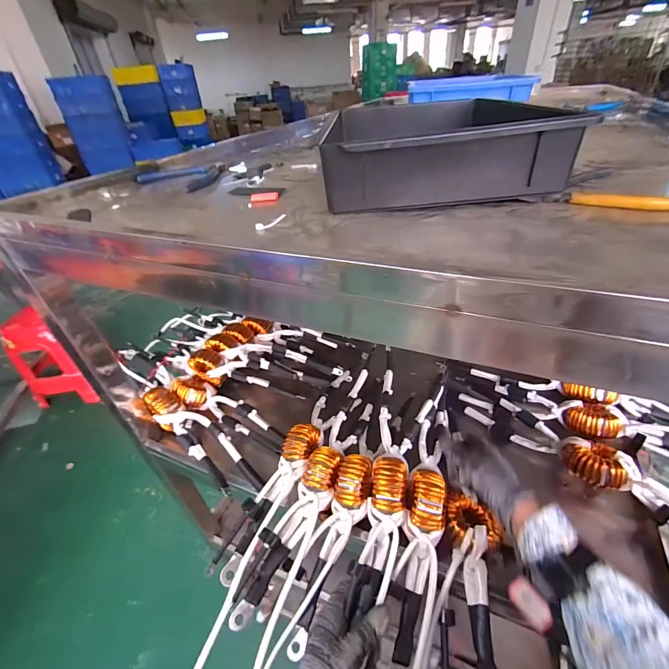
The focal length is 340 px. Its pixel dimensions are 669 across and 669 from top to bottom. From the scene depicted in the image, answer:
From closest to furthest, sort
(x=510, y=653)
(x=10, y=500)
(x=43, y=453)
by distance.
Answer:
(x=510, y=653)
(x=10, y=500)
(x=43, y=453)

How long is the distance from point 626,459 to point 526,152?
1.420ft

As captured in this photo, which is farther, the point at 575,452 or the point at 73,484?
the point at 73,484

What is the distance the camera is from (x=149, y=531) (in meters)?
1.30

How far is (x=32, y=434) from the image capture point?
168.5cm

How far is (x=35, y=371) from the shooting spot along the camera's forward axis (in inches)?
72.10

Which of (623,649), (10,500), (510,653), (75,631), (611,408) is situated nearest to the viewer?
(623,649)

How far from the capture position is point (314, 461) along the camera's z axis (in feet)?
1.51

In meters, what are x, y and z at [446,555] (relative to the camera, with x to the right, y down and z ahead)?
(0.134, 0.266, 0.406)

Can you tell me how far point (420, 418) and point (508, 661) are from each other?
55.7cm

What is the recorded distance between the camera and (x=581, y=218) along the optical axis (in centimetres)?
28.4

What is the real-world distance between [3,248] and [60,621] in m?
1.42

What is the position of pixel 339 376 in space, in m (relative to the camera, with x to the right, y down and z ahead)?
(0.010, 0.078, 0.630)

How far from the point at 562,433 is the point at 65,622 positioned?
161.1 cm

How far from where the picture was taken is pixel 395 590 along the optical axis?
36.4 centimetres

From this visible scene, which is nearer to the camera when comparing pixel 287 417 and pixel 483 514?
pixel 483 514

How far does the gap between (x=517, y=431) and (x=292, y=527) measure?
40.3 cm

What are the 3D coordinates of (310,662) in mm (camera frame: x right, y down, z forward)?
(-22, 299, 309)

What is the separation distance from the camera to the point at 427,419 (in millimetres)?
497

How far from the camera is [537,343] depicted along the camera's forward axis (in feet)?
0.66

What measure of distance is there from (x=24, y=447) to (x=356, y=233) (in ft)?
6.93

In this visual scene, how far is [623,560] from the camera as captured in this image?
430 millimetres
